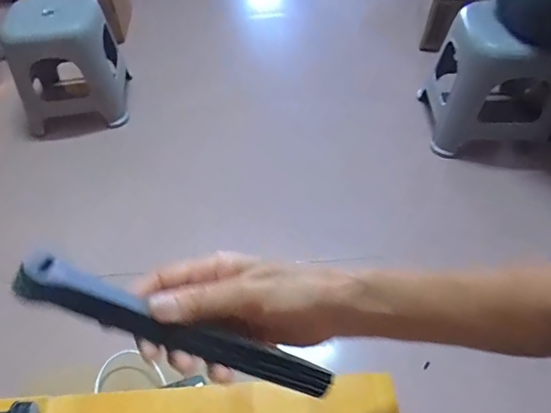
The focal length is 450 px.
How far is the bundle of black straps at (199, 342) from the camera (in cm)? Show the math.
Edges: (18, 271), (332, 380)
Real size ≈ 20.3 cm
Size in the image = √((332 − 18)² + (380 − 271)²) = 332 px
Distance from the camera = focal length × real size ÷ size in the image = 450 × 20.3 ÷ 332 = 27.5 cm
